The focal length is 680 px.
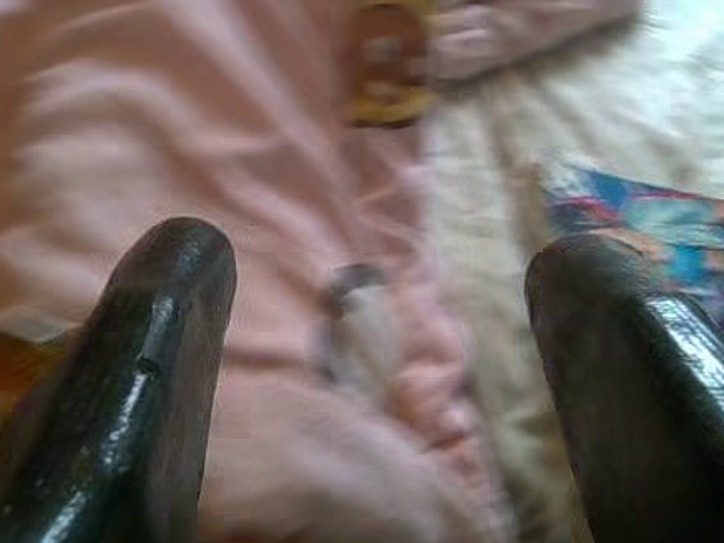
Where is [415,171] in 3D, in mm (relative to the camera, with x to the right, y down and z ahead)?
(24, -46, 307)

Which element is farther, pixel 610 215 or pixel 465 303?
pixel 610 215

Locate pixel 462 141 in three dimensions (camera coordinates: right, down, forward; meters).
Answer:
(0.059, -0.077, 0.397)

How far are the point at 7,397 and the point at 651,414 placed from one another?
182mm

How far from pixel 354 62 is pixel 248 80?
6.0cm

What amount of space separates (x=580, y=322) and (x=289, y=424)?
0.450 ft

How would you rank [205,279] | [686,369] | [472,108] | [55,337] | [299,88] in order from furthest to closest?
[472,108]
[299,88]
[55,337]
[205,279]
[686,369]

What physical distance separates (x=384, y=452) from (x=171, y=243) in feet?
0.511

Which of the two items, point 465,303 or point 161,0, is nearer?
point 161,0

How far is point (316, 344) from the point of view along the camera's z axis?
0.745 feet

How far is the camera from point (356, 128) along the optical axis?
0.970 feet

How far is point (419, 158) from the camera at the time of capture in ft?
1.020

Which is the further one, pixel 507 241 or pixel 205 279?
pixel 507 241

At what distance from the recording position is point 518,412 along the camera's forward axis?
0.304 m

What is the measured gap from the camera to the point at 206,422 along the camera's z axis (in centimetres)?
8.9

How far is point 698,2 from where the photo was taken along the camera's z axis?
66.7 centimetres

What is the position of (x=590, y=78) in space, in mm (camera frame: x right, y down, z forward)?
(167, -142, 490)

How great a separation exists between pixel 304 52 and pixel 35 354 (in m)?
0.170

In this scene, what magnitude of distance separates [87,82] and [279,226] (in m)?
0.088

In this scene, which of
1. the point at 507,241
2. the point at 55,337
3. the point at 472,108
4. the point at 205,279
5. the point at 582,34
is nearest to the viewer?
the point at 205,279

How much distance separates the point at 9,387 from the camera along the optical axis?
19.2 centimetres

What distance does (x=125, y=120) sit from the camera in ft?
0.762

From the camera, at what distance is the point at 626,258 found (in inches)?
3.49
